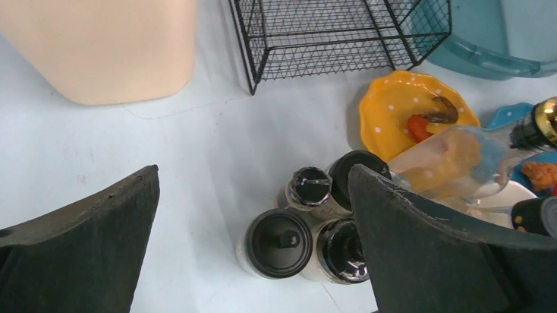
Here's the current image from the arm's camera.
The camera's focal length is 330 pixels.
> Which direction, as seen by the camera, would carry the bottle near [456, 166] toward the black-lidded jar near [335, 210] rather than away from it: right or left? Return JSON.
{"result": "left"}
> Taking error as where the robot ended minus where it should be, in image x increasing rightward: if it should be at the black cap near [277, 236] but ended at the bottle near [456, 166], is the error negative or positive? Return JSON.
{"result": "positive"}
